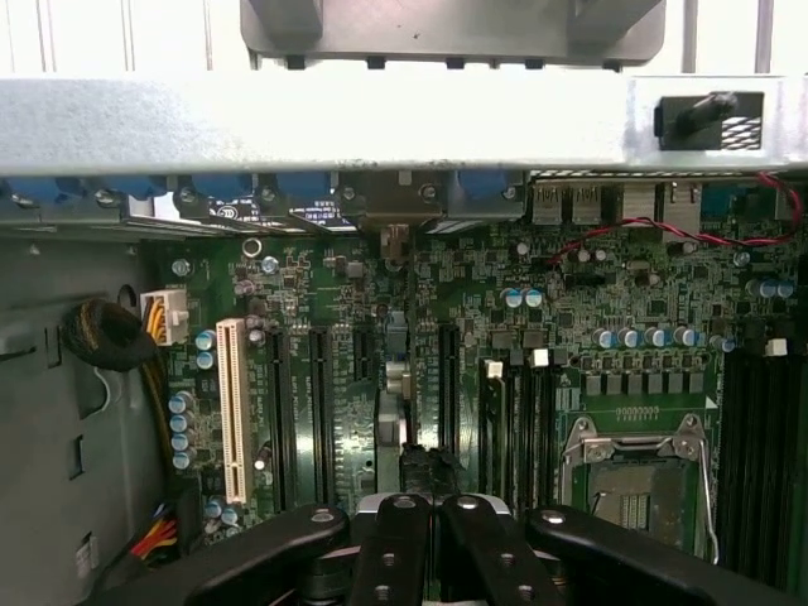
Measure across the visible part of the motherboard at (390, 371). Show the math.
True span ~ 27.5 cm
Edge pixels: (169, 371), (725, 371)
Span in the image = 725 - 169 = 556 px
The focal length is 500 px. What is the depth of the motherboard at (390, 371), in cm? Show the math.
Depth = focal length * true span / span in the image = 500 * 27.5 / 556 = 24.7 cm
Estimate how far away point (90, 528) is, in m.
0.189
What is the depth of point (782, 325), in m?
0.243
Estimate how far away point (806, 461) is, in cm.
25.4
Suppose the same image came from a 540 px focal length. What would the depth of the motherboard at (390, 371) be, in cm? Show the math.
Depth = focal length * true span / span in the image = 540 * 27.5 / 556 = 26.7 cm
